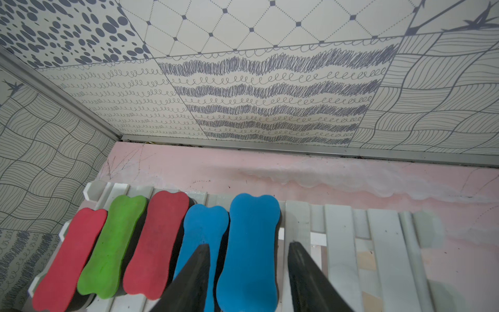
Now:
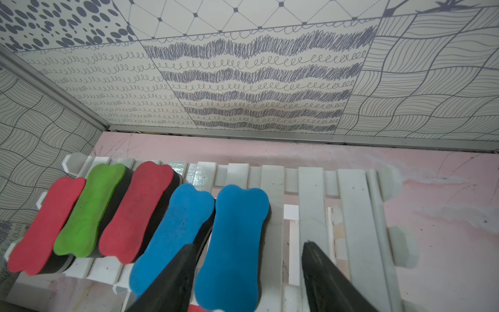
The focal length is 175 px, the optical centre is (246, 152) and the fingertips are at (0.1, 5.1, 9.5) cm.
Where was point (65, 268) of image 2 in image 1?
[87, 305]
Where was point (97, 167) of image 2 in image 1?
[118, 199]
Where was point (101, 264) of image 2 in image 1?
[122, 301]
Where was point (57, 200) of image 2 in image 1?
[79, 233]
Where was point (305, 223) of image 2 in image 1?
[335, 269]
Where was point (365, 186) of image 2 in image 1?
[399, 230]
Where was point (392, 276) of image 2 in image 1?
out of view
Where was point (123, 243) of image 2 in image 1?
[148, 279]
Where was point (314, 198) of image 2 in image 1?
[343, 241]
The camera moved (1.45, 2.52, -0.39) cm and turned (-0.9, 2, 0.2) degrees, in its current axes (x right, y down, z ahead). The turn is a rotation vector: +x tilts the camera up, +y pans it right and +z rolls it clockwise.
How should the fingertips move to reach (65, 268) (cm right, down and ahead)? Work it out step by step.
Same point in image 1: (87, 305)
Lens distortion: small
Corrected for the turn = (87, 305) rotated by (0.9, -2, -0.2) degrees = (78, 306)
Shift in y = 306 − 268 = 38 px
Pixels from centre = 306 − 152 = 154 px
Depth = (focal length × move down − pixels from centre × move ahead) / shift = (175 × 2.52 − 154 × (-0.39)) / 38 = (441 − (-60.06)) / 38 = 501.06 / 38 = 13.2 cm
Right of the camera ≈ -13.7 cm
Down from the camera ≈ 8.2 cm
Offset = (right, down, depth) − fingertips = (-13.7, 8.2, 13.2) − (0.1, 5.1, 9.5) = (-13.8, 3.1, 3.7) cm
Between the fingers? no
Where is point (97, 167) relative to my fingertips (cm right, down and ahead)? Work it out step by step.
Same point in image 1: (118, 199)
Lens distortion: small, but non-square pixels can throw off triangulation
Estimated depth ≈ 16.1 cm
Right of the camera = (x − centre x) × depth / focal length = (97 − 246) × 16.1 / 175 = -13.7 cm
Down from the camera = (y − centre y) × depth / focal length = (167 − 152) × 16.1 / 175 = 1.4 cm
Offset = (right, down, depth) − fingertips = (-13.7, 1.4, 16.1) − (0.1, 5.1, 9.5) = (-13.8, -3.7, 6.6) cm
Between the fingers? no
